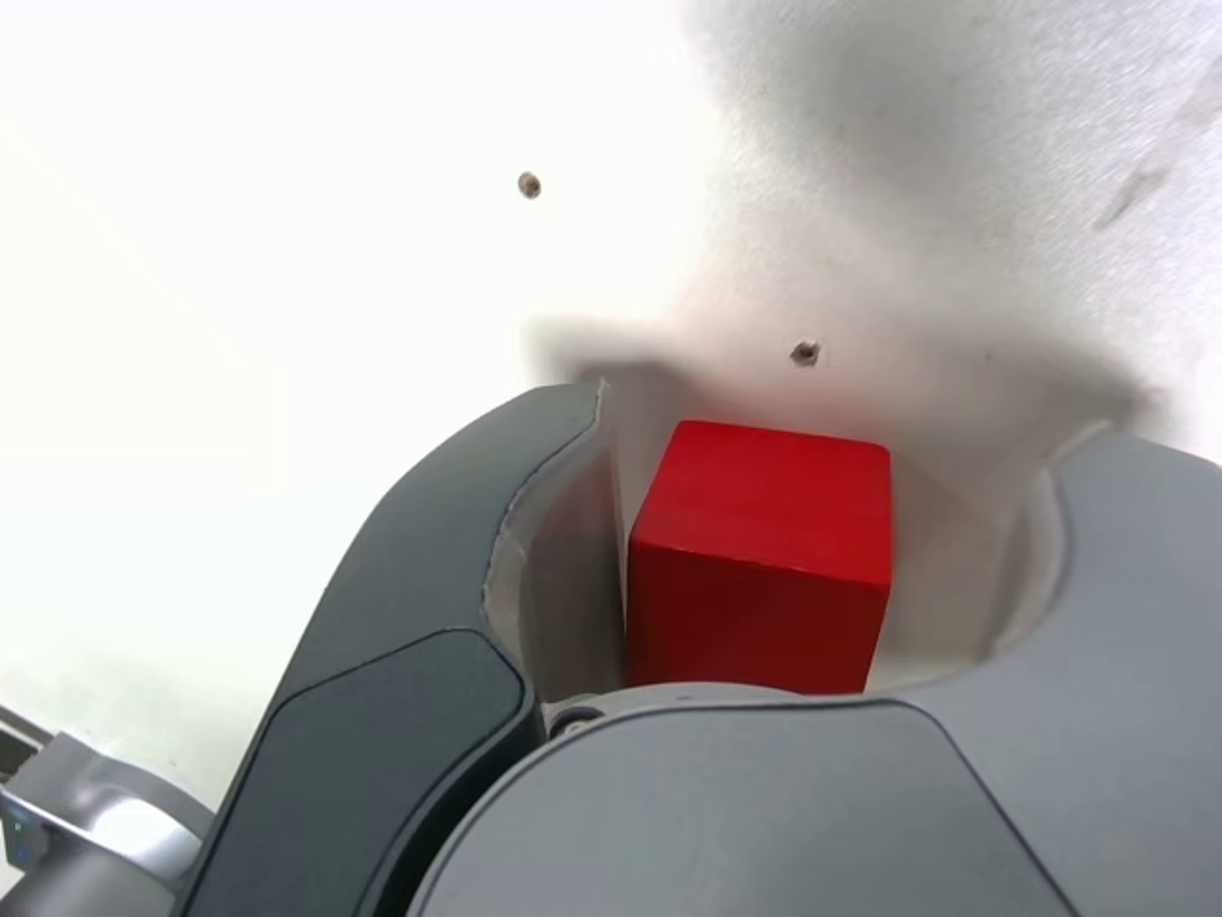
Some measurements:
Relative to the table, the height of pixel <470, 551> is 7.2 centimetres.
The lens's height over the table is 12.9 centimetres.
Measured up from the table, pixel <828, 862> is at 9.9 centimetres.
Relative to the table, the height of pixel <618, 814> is 9.9 centimetres.
